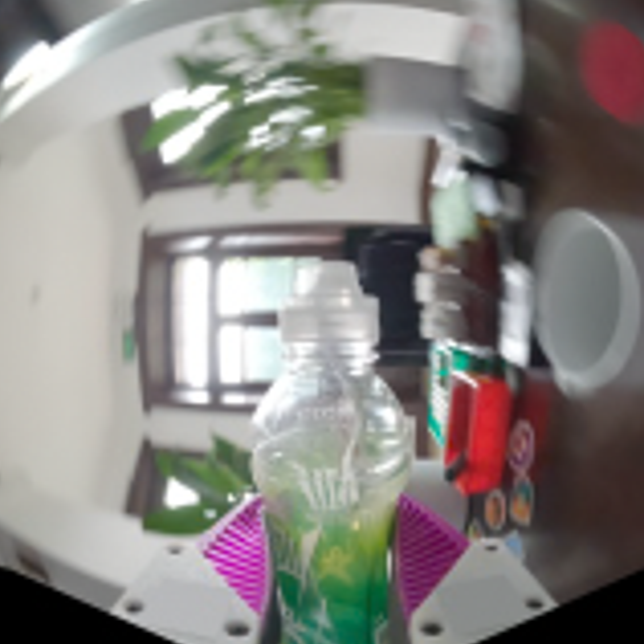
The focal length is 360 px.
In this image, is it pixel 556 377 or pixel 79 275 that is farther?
pixel 79 275

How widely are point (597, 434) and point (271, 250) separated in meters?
3.58

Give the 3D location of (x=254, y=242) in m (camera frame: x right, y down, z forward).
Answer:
(-0.680, -0.812, 3.513)

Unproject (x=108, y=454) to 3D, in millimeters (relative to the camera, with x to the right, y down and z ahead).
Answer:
(-2216, 1313, 2988)

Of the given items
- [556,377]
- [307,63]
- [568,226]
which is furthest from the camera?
[307,63]

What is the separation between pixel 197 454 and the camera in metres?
3.44

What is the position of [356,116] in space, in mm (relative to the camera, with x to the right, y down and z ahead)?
(58, -357, 539)

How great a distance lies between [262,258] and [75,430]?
255.2 cm

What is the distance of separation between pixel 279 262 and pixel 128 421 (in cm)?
241.0

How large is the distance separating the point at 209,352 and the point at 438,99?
355.4 centimetres

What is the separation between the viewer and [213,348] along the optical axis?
12.068 feet

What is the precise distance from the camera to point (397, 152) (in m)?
3.28

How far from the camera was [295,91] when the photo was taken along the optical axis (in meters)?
0.51

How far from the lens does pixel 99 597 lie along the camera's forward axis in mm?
827

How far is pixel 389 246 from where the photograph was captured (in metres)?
0.93

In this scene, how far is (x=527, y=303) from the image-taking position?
315 millimetres

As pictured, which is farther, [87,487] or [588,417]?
[87,487]

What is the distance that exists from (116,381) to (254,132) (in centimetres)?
358.0

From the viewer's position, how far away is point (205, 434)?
11.390 ft

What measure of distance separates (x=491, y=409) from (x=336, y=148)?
3476 millimetres

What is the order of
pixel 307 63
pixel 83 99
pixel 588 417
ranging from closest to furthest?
pixel 588 417 → pixel 307 63 → pixel 83 99

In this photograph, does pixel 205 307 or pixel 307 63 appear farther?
pixel 205 307

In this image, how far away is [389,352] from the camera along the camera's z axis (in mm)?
1000
